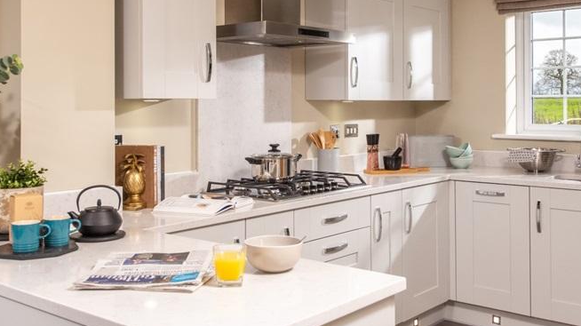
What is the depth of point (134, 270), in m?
1.699
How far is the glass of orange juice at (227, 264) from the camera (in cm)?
163.9
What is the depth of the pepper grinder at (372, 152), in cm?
452.3
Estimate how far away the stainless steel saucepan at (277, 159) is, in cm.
342.8
